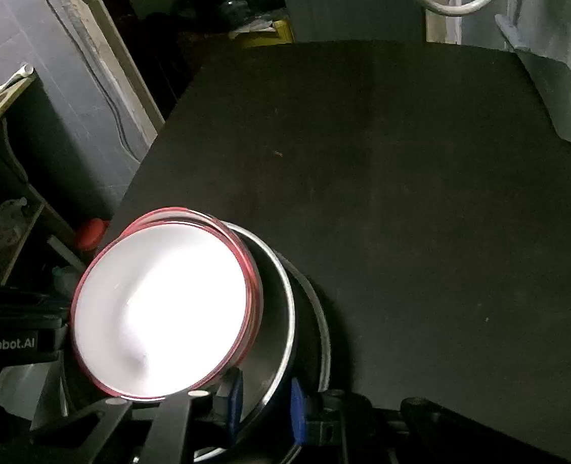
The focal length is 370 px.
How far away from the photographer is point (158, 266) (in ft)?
0.506

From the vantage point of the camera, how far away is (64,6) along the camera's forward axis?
2.017ft

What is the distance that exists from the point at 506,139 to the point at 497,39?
0.433m

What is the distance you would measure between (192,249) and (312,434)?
0.091 meters

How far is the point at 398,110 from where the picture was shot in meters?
0.325

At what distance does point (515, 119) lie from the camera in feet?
0.973

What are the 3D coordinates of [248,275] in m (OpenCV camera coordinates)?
(-0.014, 0.017, 0.142)

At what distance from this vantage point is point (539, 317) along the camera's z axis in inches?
7.35

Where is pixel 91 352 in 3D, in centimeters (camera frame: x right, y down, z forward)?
(-7.7, 4.6, 12.8)

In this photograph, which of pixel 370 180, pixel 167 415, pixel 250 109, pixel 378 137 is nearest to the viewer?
pixel 167 415

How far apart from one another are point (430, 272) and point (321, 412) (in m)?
0.153

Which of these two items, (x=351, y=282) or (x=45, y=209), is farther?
(x=45, y=209)

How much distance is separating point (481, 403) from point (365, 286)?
99mm

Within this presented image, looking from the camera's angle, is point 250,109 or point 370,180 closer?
point 370,180

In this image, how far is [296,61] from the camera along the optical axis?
41.5 centimetres

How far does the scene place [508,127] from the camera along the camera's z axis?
0.956ft

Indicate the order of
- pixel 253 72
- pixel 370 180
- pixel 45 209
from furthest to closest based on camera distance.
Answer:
pixel 45 209, pixel 253 72, pixel 370 180

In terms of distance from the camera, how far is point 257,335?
141 millimetres

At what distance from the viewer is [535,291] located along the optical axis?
198 millimetres

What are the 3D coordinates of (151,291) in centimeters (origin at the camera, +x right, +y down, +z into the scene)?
(-5.7, 2.4, 15.0)

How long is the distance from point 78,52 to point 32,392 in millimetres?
900

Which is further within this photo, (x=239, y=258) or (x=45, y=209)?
(x=45, y=209)

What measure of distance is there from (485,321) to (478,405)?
5.1 centimetres
